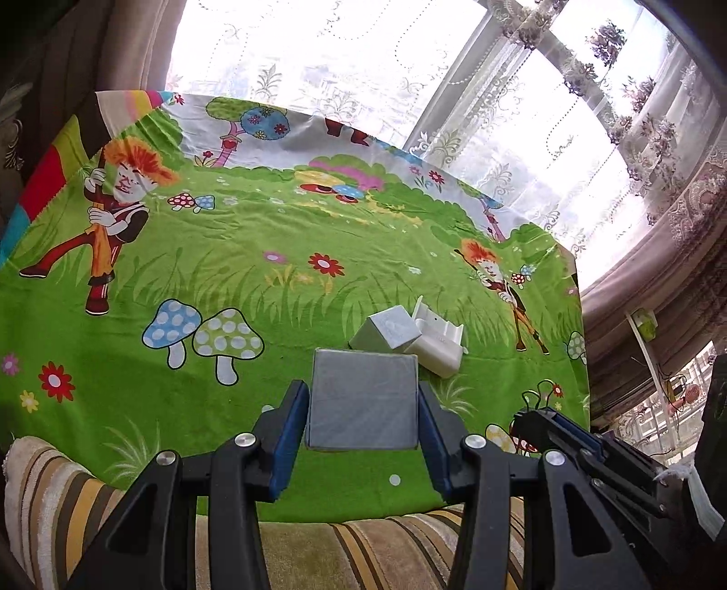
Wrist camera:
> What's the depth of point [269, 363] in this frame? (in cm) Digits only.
21.2
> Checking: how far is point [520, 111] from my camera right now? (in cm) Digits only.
49.9
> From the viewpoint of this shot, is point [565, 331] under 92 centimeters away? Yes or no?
Yes.
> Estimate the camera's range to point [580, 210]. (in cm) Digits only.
67.4
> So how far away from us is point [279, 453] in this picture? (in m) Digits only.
0.074
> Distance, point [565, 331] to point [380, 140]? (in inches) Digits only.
21.9
